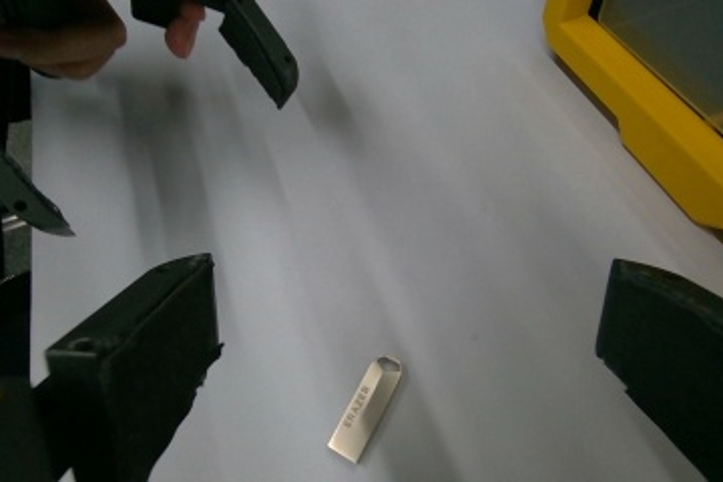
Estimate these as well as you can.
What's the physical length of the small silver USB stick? ~1.5 in
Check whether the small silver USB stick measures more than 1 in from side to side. No
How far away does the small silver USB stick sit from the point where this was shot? ~6.2 in
